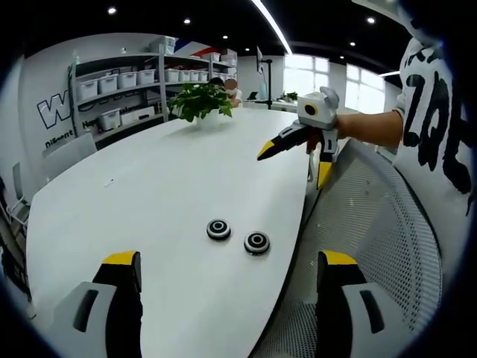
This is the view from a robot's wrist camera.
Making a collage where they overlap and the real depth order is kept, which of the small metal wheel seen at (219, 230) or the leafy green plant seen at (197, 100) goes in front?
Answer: the small metal wheel
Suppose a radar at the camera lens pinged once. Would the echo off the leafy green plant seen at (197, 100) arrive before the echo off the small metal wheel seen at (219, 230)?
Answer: no
